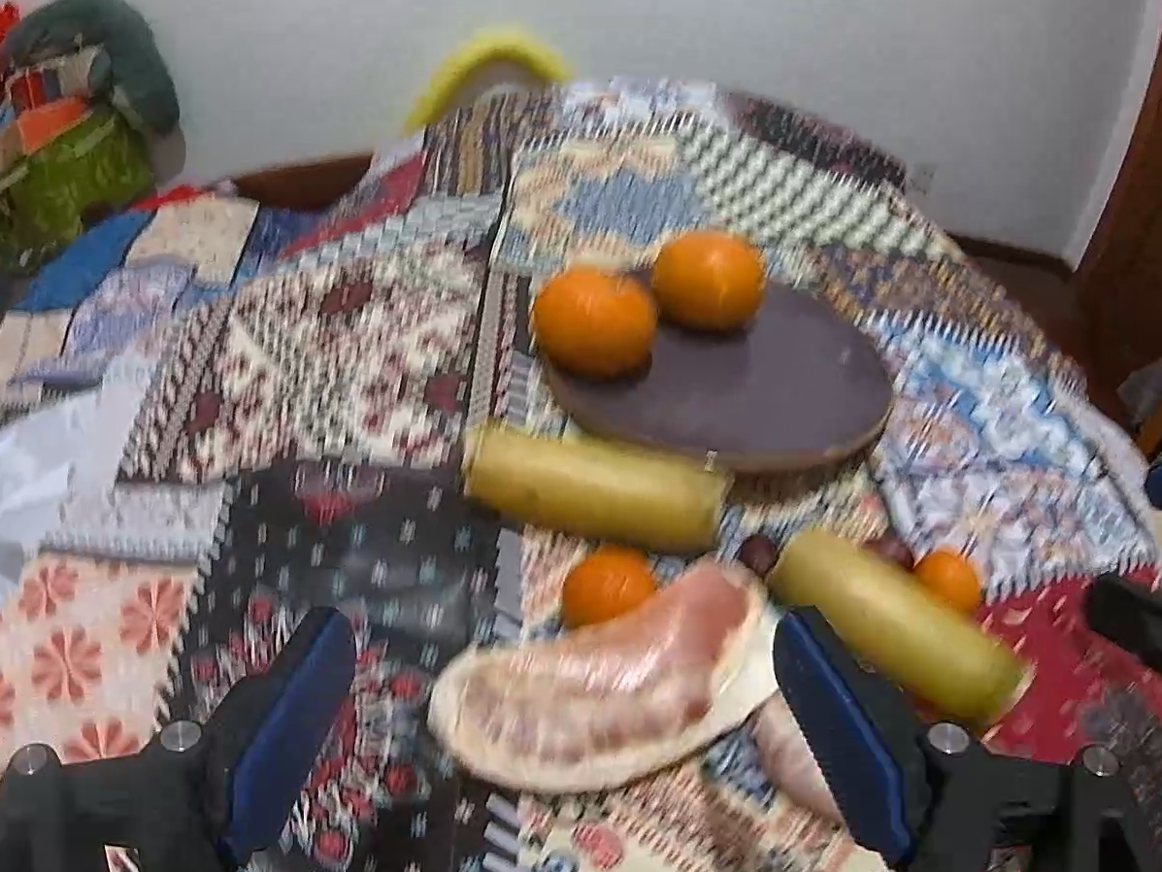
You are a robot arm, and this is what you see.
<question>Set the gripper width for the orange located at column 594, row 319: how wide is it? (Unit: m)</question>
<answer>0.061 metres</answer>
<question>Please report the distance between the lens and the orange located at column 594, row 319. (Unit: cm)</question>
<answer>27.9 centimetres</answer>
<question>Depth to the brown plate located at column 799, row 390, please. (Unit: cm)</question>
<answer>30.2 centimetres</answer>
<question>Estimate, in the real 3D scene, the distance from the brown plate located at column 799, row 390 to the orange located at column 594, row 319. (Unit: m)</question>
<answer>0.117 metres</answer>
